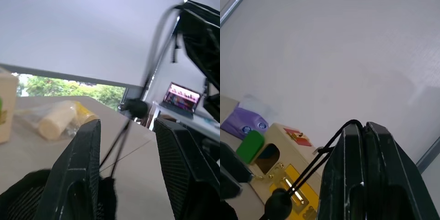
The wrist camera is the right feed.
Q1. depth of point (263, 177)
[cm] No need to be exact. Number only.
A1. 37

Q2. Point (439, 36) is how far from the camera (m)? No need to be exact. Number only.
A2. 0.60

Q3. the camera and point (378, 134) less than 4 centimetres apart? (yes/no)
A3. no

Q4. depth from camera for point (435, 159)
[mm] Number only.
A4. 550

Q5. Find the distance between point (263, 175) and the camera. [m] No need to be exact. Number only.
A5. 0.37

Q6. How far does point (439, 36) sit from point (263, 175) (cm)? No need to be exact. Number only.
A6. 68

